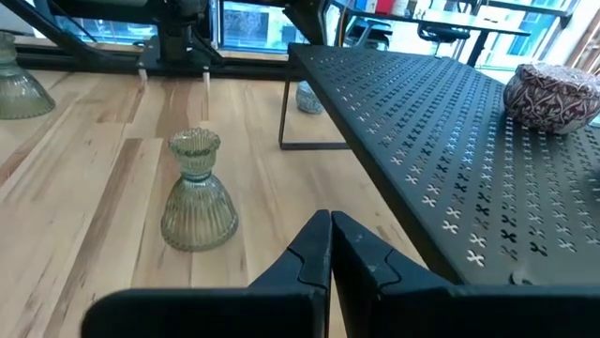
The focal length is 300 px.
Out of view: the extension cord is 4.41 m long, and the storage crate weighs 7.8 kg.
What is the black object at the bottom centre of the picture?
a robot gripper
What's the range from the camera to pixel column 435, row 46 (mm)?
Around 3321 millimetres.
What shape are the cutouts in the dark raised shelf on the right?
X-shaped
Work out how far pixel column 20, row 176 is from the camera's viewpoint. Give it in mm.
It's about 303 millimetres away.
Give me the range from the camera to pixel column 295, row 86. Give it in mm.
Around 605 millimetres.
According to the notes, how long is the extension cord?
4.41 m
I'd like the distance from the camera to the olive holder seen at column 198, row 192. Give it in mm.
The depth is 255 millimetres.
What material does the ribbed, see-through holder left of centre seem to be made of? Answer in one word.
glass
